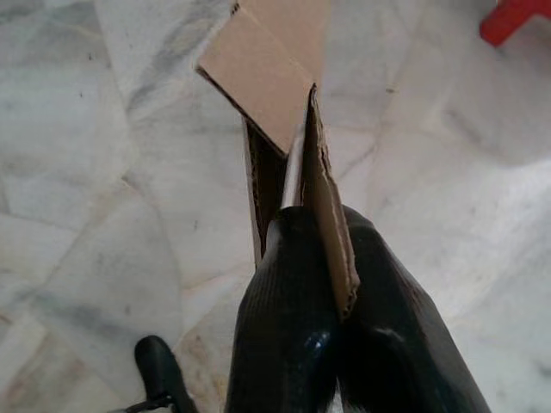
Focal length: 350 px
(1) Estimate how far from the lens the point at x=510, y=209 is.
Solution: Maybe 64.6 centimeters.
(2) What's the spatial distance between the cardboard scrap seen at x=293, y=103 and the point at x=70, y=17?
Solution: Around 107.1 centimeters.
(3) Of the two, the point at x=90, y=21 and the cardboard scrap seen at x=293, y=103, which is closest to the camera?
Solution: The cardboard scrap seen at x=293, y=103 is the nearer one.
(4) Are the camera and the point at x=70, y=17 separated by more than 200 centimeters?
Solution: No.
(5) Measure the straight-line distance from the point at x=509, y=318 to the point at x=510, y=209.
Solution: The distance is about 19.7 centimeters.
(6) Checking: how far is the point at x=531, y=244 from my camera right now?
Solution: That's 63.0 centimeters.
(7) Find the distance between the point at x=494, y=258 and the point at x=468, y=150.
Solution: Estimated: 21.3 centimeters.
